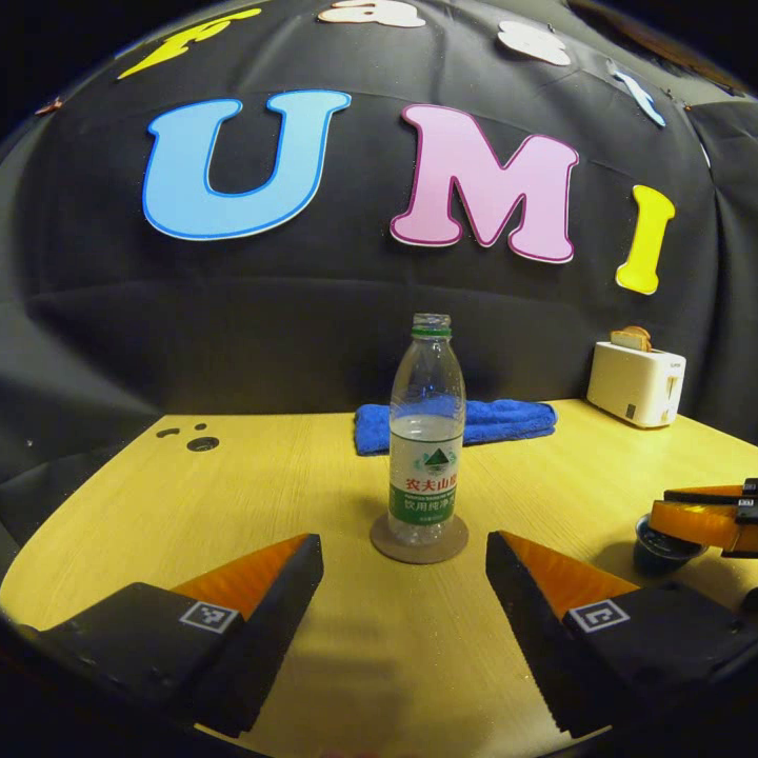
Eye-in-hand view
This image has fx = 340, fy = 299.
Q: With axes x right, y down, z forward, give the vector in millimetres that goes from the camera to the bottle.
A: (25, -1, 243)
